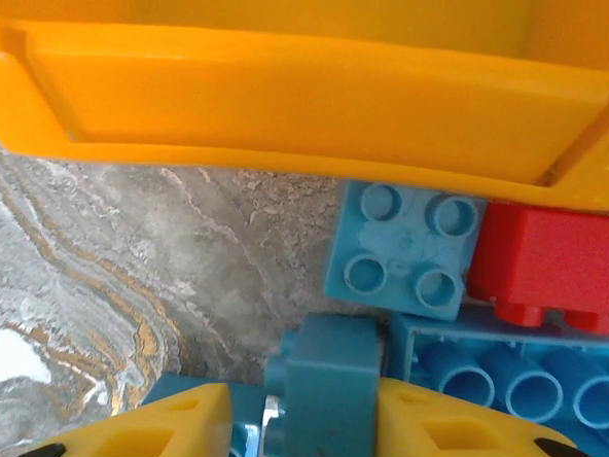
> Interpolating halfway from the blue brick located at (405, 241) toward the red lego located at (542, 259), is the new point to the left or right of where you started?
right
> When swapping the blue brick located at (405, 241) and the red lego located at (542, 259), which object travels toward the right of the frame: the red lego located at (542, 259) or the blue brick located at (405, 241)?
the blue brick
